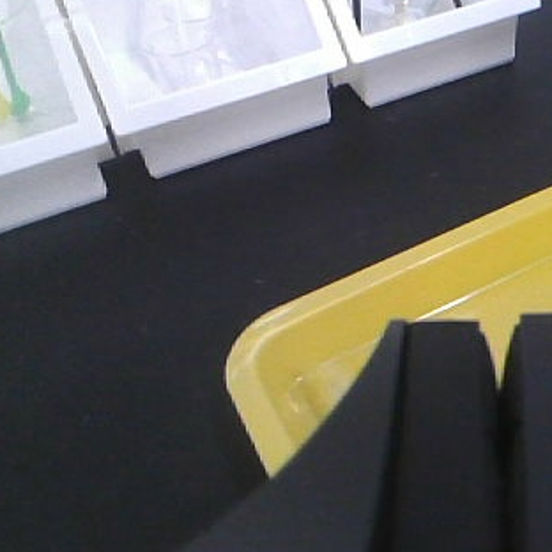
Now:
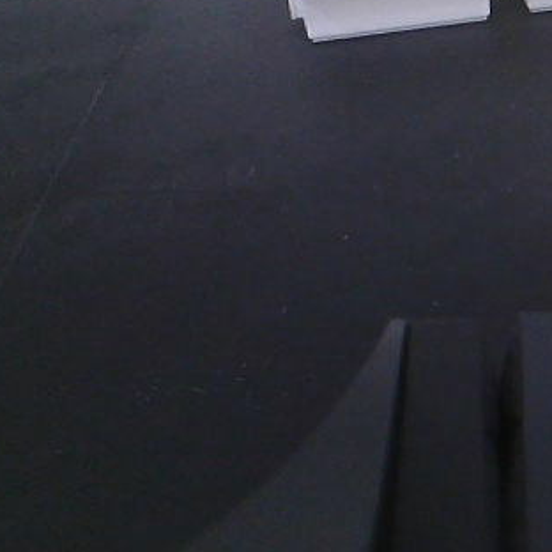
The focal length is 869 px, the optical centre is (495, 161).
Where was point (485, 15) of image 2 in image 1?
[102, 193]
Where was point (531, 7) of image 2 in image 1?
[153, 173]
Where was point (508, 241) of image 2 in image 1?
[149, 538]
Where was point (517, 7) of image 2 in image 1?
[139, 172]
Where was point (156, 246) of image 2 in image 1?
out of view
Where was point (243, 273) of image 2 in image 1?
out of view
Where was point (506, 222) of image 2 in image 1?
[146, 508]
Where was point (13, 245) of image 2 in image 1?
out of view
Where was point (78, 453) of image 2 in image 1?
out of view
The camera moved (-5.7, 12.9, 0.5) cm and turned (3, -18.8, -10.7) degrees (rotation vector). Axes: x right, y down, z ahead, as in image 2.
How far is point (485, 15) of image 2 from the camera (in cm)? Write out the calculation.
In image 1: (102, 193)
Lens distortion: small
Without the rotation = (102, 193) rotated by (-3, 18.8, 10.7) degrees = (406, 192)
Disparity in y = 192 - 15 = 177 px
Pixels from centre = 192 - 161 = 31 px
Depth = (focal length * move down - pixels from centre * move ahead) / disparity = (869 * 12.9 - 31 * 0.5) / 177 = (11210.1 - 15.5) / 177 = 11194.6 / 177 = 63.2 cm
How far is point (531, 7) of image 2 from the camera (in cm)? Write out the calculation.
In image 1: (153, 173)
Lens distortion: small
Without the rotation = (153, 173) rotated by (-3, 18.8, 10.7) degrees = (452, 182)
Disparity in y = 182 - 7 = 175 px
Pixels from centre = 182 - 161 = 21 px
Depth = (focal length * move down - pixels from centre * move ahead) / disparity = (869 * 12.9 - 21 * 0.5) / 175 = (11210.1 - 10.5) / 175 = 11199.6 / 175 = 64.0 cm
